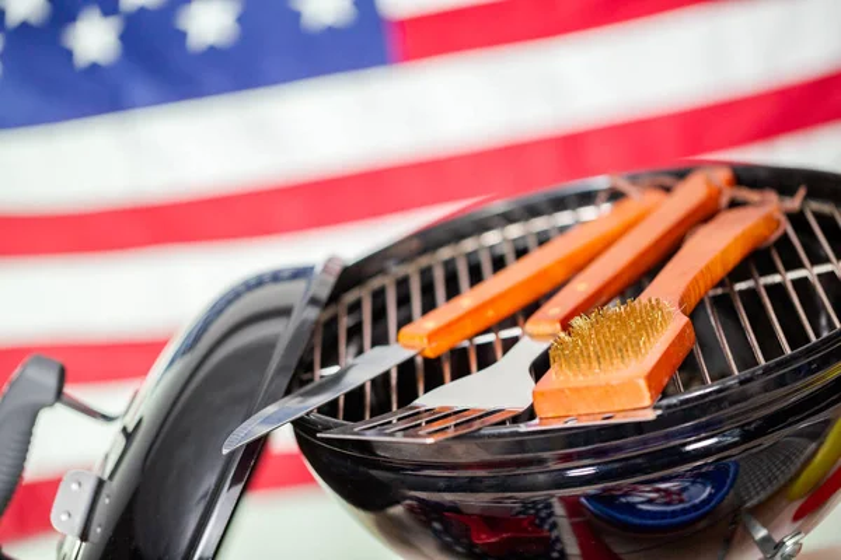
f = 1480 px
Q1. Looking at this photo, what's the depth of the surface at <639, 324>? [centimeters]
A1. roughly 90.7 centimeters

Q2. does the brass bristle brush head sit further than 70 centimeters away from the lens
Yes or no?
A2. yes

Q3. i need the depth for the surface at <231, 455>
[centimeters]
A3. roughly 96.0 centimeters

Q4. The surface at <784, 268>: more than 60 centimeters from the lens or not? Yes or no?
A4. yes

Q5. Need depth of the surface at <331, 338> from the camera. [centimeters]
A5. roughly 113.1 centimeters

